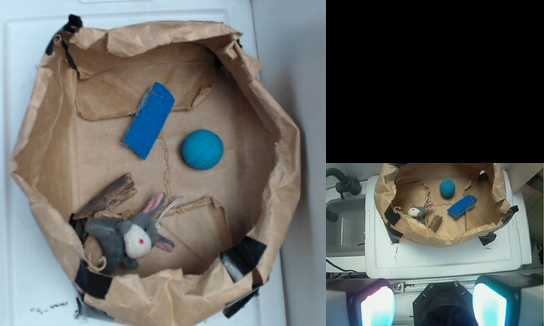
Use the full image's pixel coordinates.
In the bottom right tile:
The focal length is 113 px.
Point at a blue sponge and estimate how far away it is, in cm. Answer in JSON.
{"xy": [462, 205], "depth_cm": 27.1}
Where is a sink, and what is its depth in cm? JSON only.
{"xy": [343, 227], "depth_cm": 32.0}
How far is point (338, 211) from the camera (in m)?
0.323
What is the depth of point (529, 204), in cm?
38.8
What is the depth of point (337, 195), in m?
0.323
